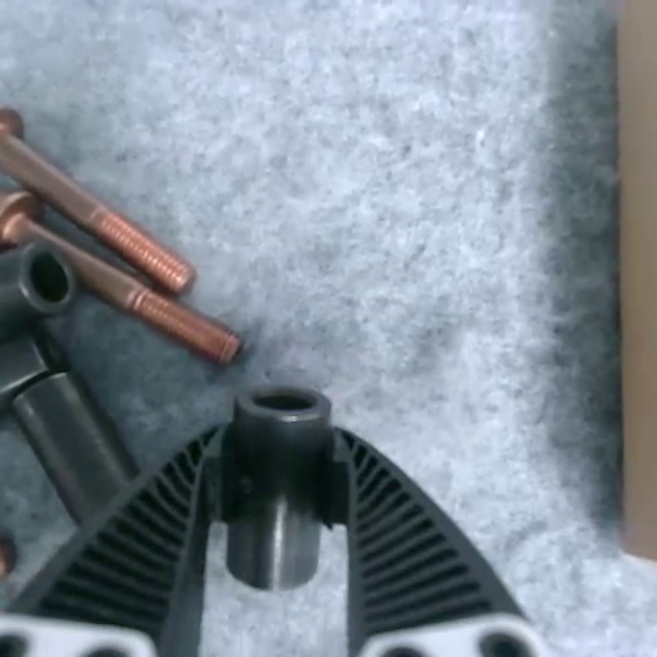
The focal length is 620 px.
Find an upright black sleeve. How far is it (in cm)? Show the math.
Position in the image: (278, 481)
Endpoints: (258, 588), (283, 387)
Apparent span = √((283 - 258)² + (588 - 387)²) = 203 px
Physical span ≈ 3.9 cm
Depth = focal length · physical span / apparent span = 620 · 3.9 / 203 = 11.9 cm
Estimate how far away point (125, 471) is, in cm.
13.9
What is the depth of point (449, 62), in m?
0.175
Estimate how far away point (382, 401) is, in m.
0.151
